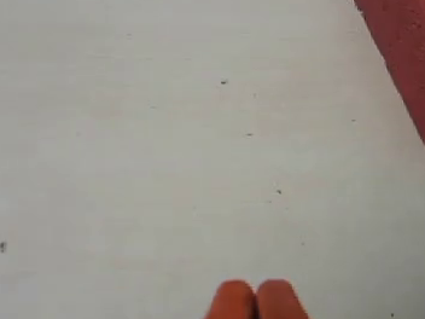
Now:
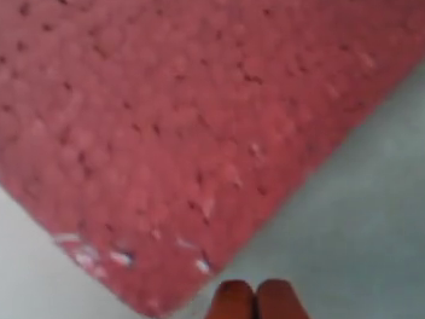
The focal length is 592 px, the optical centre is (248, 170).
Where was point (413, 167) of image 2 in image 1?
out of view
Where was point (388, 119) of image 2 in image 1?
out of view
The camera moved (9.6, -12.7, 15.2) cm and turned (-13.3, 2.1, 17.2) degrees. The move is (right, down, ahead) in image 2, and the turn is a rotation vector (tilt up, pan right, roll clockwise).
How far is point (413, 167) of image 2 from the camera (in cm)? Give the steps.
Same point in image 1: out of view, so can't triangulate
Depth by eye ≈ 16.9 cm
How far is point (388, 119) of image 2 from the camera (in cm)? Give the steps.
Same point in image 1: out of view, so can't triangulate
Depth by eye ≈ 16.8 cm
